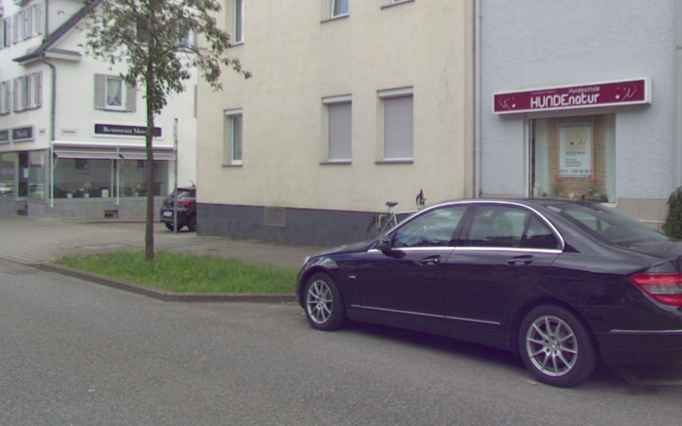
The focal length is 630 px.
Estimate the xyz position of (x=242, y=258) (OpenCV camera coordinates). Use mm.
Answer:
(-1601, 726, 10831)

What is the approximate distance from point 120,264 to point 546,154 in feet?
23.2

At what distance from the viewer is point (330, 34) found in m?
12.9

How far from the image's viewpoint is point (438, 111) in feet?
35.6

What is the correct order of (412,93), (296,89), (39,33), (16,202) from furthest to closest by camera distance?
(16,202)
(39,33)
(296,89)
(412,93)

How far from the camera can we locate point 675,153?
8.19 metres

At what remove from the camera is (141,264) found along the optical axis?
34.8ft

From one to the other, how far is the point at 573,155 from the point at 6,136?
26.0 meters

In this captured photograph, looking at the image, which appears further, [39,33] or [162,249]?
[39,33]

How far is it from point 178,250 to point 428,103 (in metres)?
5.41

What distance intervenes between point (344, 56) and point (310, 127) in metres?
1.71

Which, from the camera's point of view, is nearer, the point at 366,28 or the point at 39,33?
the point at 366,28

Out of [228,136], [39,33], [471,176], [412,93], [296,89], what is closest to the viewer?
[471,176]

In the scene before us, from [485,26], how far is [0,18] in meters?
26.2

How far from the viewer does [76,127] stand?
85.5 feet

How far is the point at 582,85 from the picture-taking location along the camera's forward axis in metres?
9.00

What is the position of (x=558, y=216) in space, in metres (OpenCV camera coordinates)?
(1.74, 0.03, 4.94)

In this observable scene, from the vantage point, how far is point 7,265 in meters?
12.0

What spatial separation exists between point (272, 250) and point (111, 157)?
671 inches

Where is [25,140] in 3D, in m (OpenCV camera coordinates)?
(-12.77, -2.92, 27.25)

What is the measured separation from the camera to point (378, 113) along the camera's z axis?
39.6 ft

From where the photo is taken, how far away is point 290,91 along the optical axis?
13928 millimetres

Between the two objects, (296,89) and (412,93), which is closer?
(412,93)
